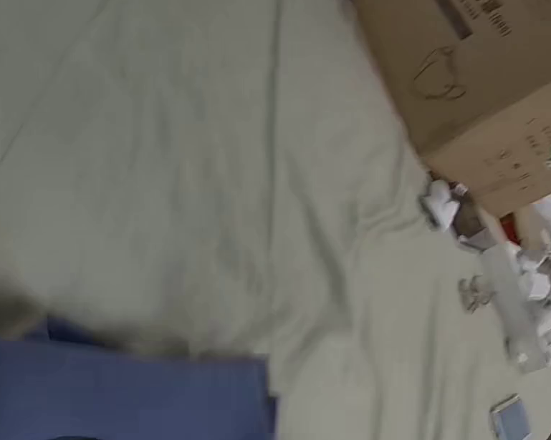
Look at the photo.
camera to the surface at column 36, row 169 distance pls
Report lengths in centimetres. 23.3 cm
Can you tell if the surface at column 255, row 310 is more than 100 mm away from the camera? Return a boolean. true
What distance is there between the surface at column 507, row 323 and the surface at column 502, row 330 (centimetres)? 2.9 cm
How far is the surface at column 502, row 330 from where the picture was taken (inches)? 26.6 in
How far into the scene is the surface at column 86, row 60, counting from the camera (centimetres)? 29.8 cm
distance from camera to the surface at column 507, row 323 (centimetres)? 69.2 cm
